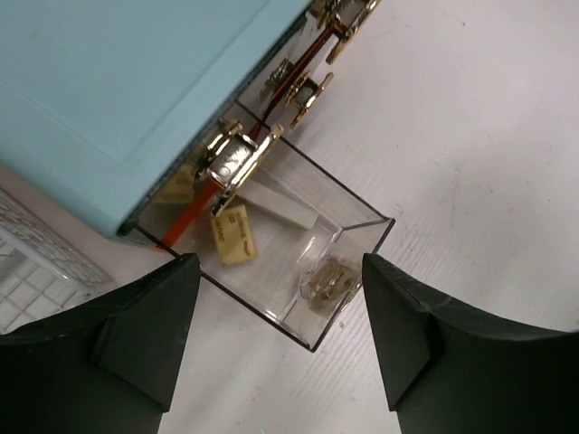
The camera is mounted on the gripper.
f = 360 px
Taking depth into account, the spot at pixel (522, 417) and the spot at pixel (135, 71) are 4.1in apart.
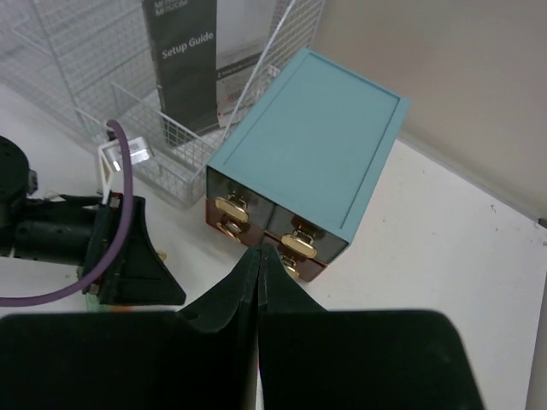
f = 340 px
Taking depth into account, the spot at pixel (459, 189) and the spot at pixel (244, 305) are 23.6in apart.
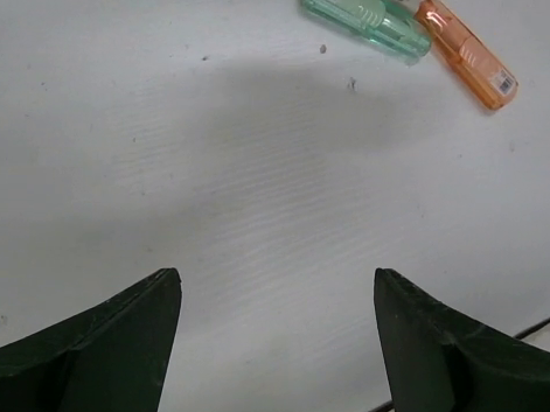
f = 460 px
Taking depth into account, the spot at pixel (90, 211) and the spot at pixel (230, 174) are 2.9in apart.
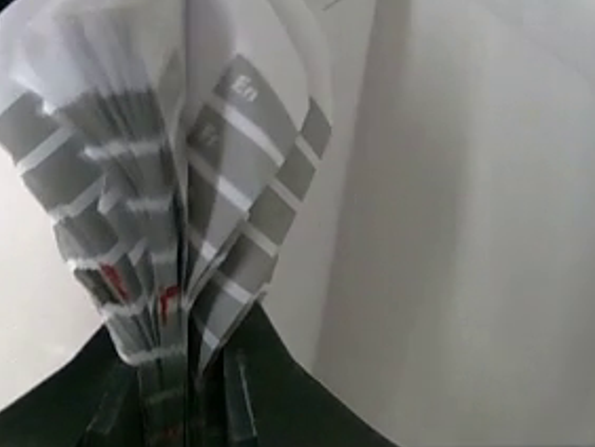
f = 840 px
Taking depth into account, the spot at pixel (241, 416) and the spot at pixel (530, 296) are 7.8in apart.
